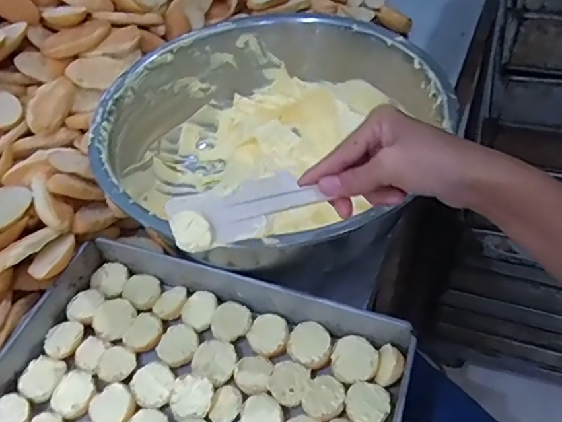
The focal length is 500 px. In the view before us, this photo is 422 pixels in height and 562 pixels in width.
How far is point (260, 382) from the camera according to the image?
18.38 inches

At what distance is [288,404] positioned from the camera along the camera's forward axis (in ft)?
1.50

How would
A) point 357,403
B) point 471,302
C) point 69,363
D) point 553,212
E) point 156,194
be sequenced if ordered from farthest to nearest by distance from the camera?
1. point 471,302
2. point 156,194
3. point 69,363
4. point 357,403
5. point 553,212

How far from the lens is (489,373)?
1.09 metres

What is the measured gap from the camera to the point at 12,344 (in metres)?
0.49

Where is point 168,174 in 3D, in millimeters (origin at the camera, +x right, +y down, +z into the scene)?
(-151, -49, 663)

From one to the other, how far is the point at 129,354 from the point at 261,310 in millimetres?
140

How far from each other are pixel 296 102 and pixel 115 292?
14.27 inches

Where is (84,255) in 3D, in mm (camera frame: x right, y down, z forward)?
(-219, 49, 549)

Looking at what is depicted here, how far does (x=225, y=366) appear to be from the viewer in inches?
19.03

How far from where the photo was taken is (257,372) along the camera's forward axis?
0.47 m

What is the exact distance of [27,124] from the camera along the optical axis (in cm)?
59.2

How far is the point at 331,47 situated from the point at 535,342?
65.1 centimetres

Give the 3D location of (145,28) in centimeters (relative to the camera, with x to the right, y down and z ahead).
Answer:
(-19.3, -25.9, 70.1)

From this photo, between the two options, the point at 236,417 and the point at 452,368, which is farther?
the point at 452,368

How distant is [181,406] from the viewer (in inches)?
18.07

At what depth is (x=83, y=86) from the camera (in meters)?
0.65

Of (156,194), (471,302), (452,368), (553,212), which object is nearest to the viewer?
(553,212)

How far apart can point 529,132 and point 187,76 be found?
1.401ft

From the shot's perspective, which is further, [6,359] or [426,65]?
[426,65]

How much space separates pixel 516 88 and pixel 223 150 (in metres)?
0.37

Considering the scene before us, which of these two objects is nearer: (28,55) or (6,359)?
(6,359)

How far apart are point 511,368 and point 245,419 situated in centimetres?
75.0
